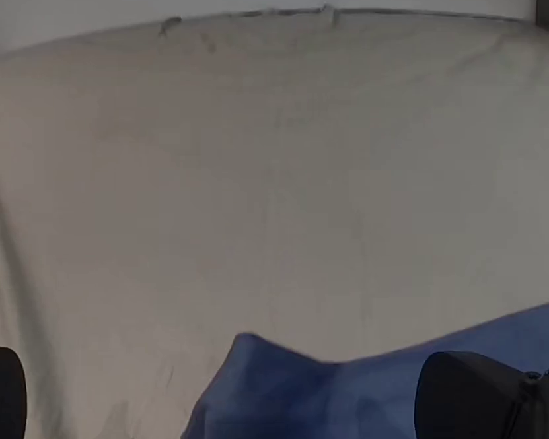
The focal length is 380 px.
Input: The spot at (78, 413) vs the spot at (135, 82): is the first one nearer the camera? Answer yes or no.
Output: Yes.
Input: The spot at (377, 402) vs the spot at (466, 309): is the first one nearer the camera? Answer yes or no.
Output: Yes.
Input: The spot at (441, 177) vs the spot at (169, 4): is the first one nearer the camera? Answer yes or no.
Output: Yes.
Input: Work out how far the spot at (169, 4) is from the spot at (256, 321). A rough figure will do. Reply in plain English.
Output: Straight line: 45in.
Input: What's the depth to the spot at (256, 321)? A rough figure will do. Reply in plain English.
Output: 9in.
